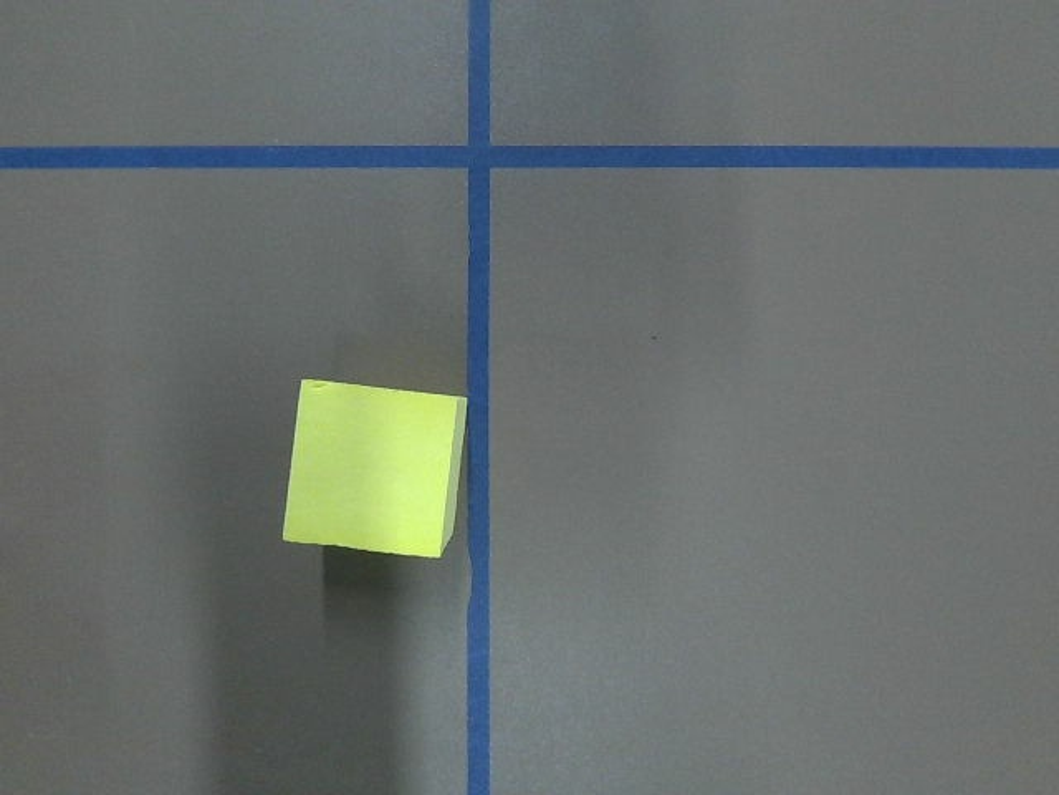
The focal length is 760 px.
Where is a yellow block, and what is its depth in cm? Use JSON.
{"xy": [376, 451], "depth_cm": 29.1}
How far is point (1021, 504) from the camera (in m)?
0.355
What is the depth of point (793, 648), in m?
0.353
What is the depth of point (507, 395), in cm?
35.2
